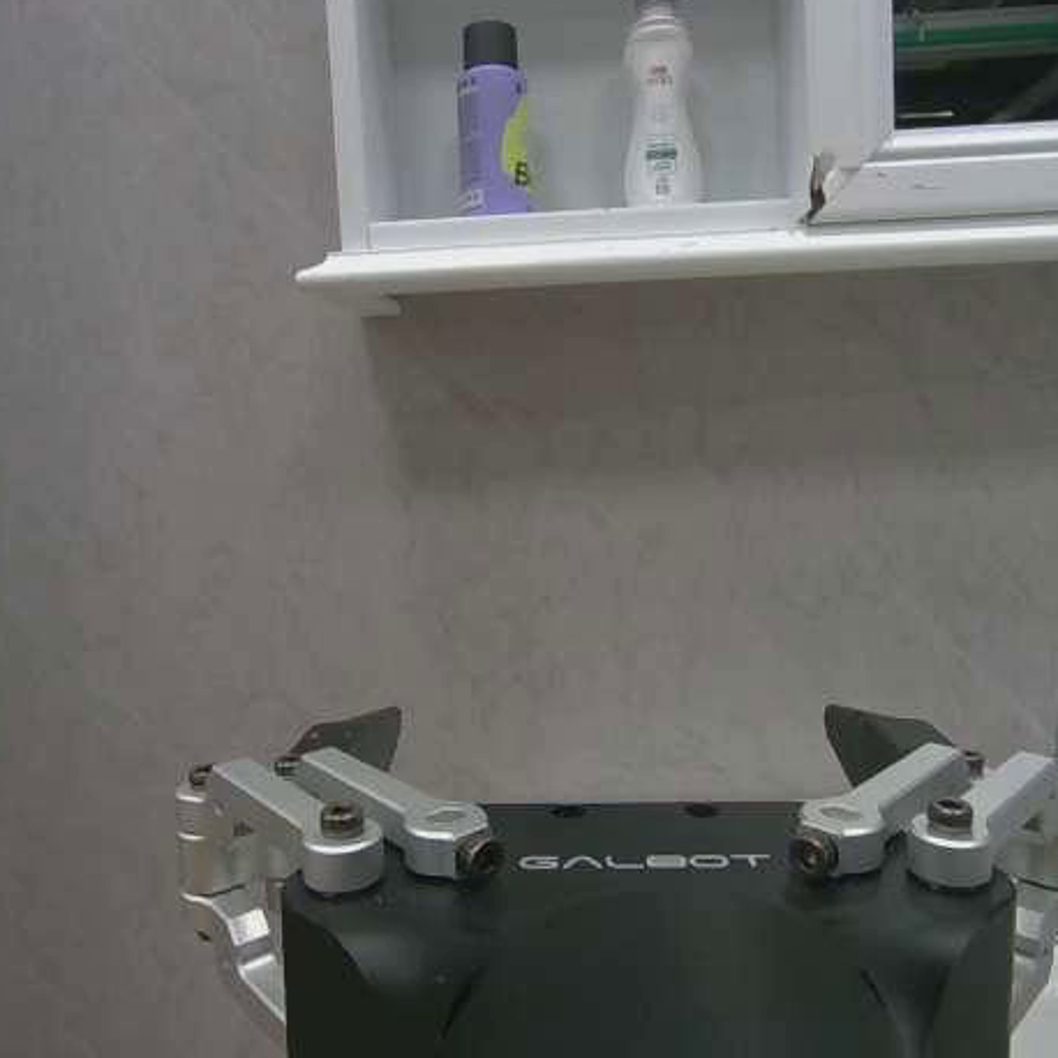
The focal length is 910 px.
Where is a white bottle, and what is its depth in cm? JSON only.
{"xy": [664, 167], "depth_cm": 56.3}
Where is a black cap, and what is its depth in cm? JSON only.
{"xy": [488, 42], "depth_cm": 55.4}
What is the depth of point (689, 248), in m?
0.516
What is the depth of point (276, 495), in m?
0.672
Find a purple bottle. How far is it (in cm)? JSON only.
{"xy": [488, 88], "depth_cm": 55.4}
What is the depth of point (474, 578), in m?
0.665
